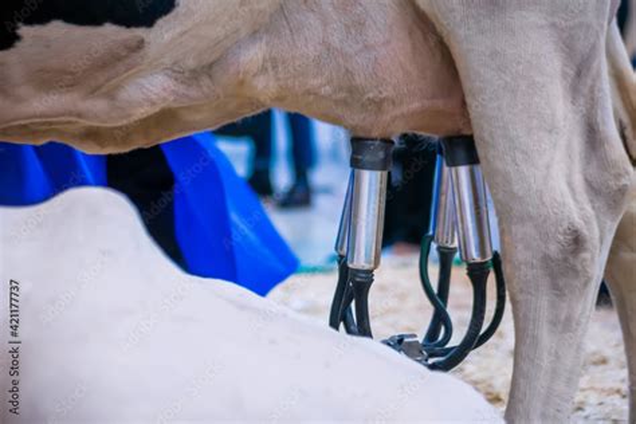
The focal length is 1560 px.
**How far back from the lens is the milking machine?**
2.18 meters.

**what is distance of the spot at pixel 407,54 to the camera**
1.94 meters.

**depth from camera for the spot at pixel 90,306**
1.26 meters.

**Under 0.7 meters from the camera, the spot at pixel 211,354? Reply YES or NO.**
NO.

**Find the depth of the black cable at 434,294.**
2.12 meters.

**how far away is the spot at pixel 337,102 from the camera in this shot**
1.97 meters.

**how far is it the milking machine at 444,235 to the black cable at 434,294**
0.10 meters.

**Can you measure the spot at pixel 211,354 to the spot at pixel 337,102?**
0.77 meters.

